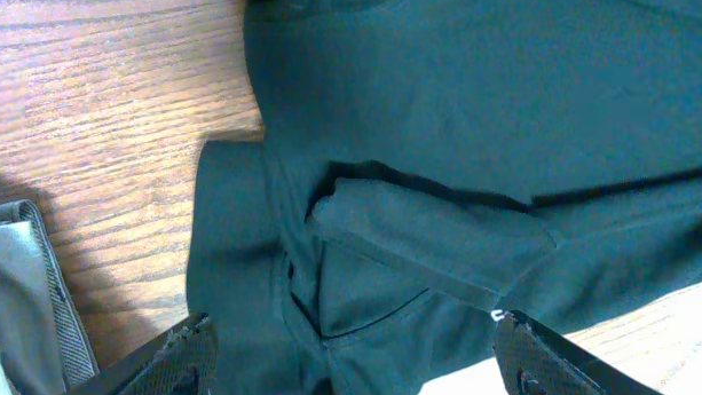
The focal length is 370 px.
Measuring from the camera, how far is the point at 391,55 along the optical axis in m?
0.28

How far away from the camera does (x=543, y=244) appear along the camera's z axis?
0.27 meters

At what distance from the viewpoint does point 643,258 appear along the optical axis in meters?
0.29

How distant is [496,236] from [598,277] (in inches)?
3.96

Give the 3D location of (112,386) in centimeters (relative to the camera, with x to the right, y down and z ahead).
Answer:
(-3.8, 3.0, 5.9)

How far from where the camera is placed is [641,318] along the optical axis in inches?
11.99

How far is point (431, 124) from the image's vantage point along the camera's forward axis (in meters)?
0.28

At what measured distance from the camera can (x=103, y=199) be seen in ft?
0.81

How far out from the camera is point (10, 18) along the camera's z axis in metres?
0.24

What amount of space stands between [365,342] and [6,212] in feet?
0.79

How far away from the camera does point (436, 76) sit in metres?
0.28

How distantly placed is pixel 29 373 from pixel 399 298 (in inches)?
8.90

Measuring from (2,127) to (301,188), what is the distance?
19.4 cm

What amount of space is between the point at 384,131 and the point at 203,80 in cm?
13.2

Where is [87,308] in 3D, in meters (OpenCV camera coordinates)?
(-0.173, 0.073, 0.245)

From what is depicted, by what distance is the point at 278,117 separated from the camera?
0.834ft

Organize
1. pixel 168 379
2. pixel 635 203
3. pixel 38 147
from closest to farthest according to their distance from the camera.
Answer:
pixel 168 379 < pixel 38 147 < pixel 635 203

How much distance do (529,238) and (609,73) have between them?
0.533 feet

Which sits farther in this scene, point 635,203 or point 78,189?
point 635,203

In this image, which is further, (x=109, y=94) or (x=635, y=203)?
(x=635, y=203)

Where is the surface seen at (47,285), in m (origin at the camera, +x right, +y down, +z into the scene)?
(-0.181, 0.053, 0.223)

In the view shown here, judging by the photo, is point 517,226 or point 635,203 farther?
point 635,203

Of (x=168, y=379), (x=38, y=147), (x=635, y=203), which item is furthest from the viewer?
(x=635, y=203)
